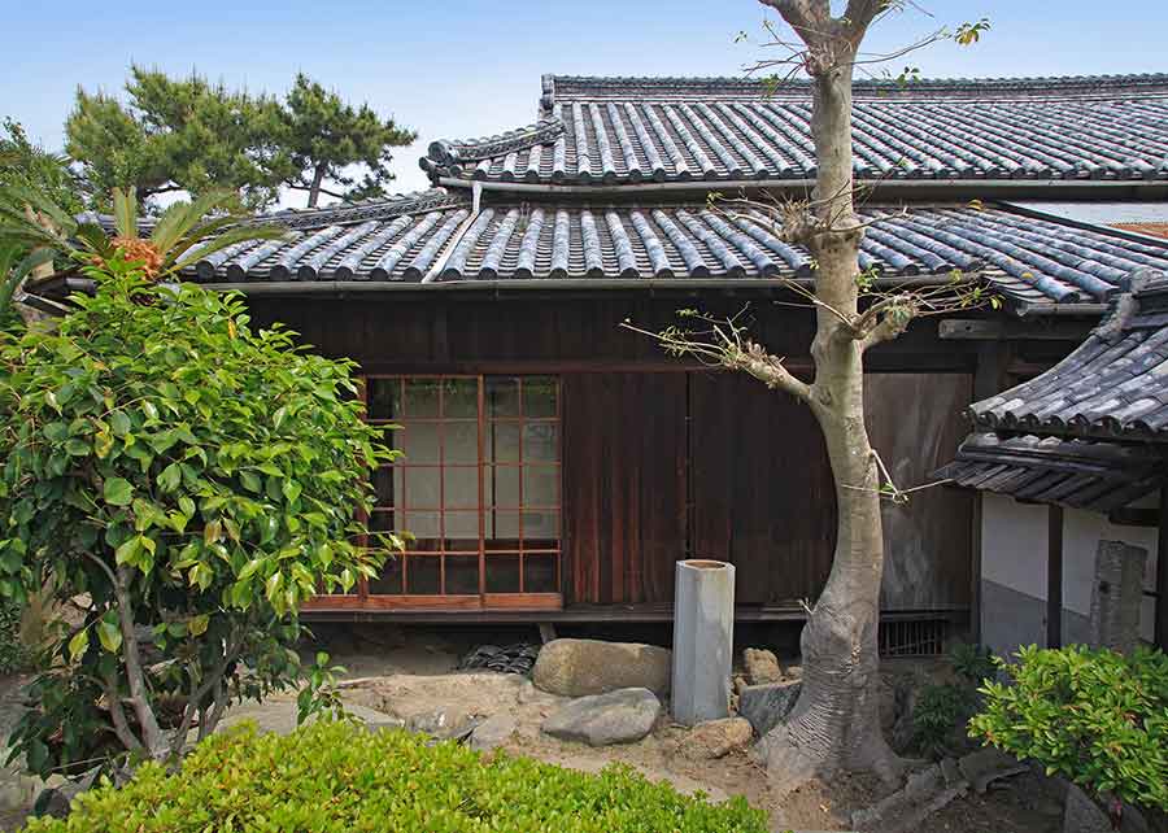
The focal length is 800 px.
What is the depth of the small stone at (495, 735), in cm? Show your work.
Edges: (468, 738), (517, 728)
Physical size ≈ 34.9 cm
Apparent size = √((517 − 468)² + (738 − 728)²) = 50 px
Depth = focal length × physical size / apparent size = 800 × 34.9 / 50 = 558.4 cm
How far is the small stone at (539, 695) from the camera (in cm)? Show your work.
Edges: (521, 681), (560, 701)
Physical size ≈ 34.5 cm
Apparent size = √((560 − 521)² + (701 − 681)²) = 44 px
Depth = focal length × physical size / apparent size = 800 × 34.5 / 44 = 627.3 cm
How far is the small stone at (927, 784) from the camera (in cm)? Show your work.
Edges: (905, 792), (942, 770)
Physical size ≈ 26.3 cm
Apparent size = √((942 − 905)² + (792 − 770)²) = 43 px
Depth = focal length × physical size / apparent size = 800 × 26.3 / 43 = 489.3 cm
